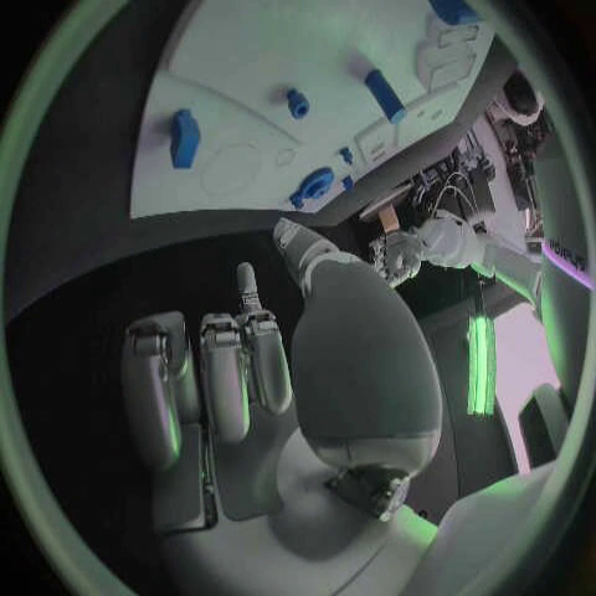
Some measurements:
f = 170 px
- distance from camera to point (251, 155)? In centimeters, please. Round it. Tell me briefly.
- The estimated depth of point (251, 155) from the camera is 14 cm.
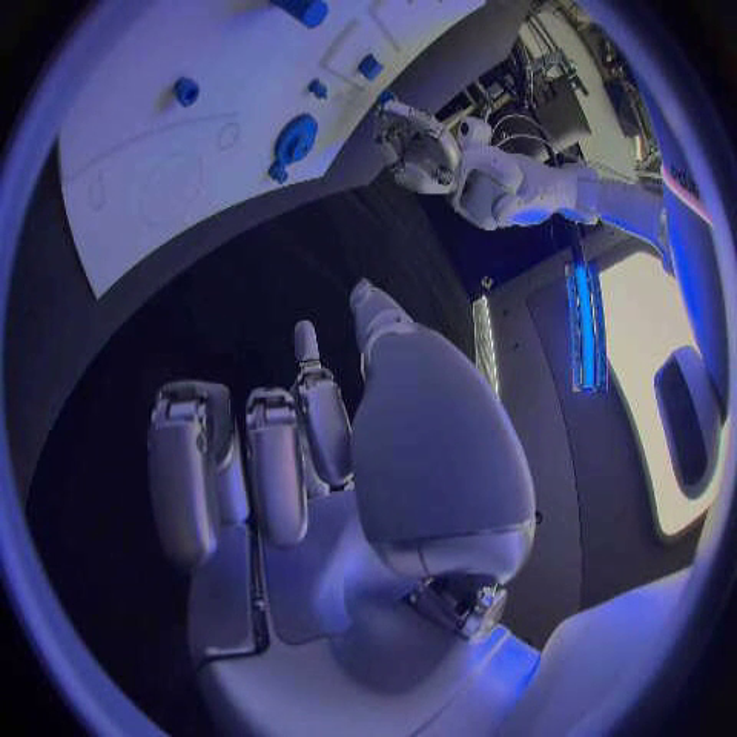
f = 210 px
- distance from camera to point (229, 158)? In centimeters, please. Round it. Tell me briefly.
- The estimated depth of point (229, 158) from the camera is 14 cm.
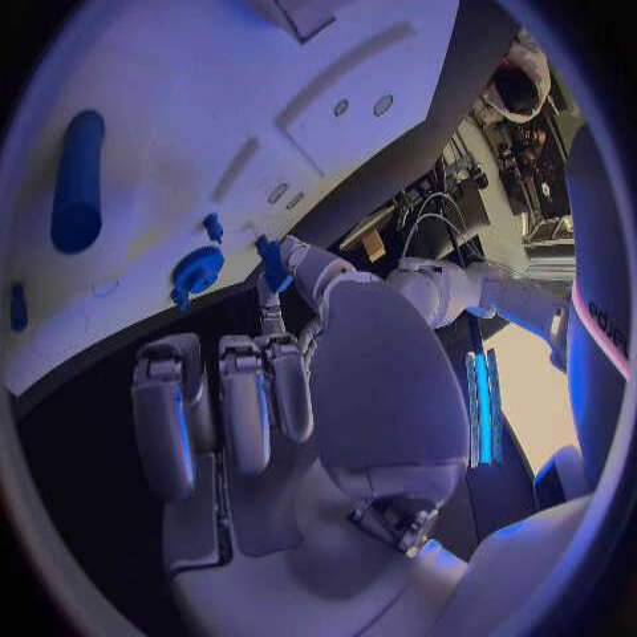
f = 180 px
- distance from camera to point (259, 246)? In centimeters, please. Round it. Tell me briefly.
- The estimated depth of point (259, 246) from the camera is 23 cm.
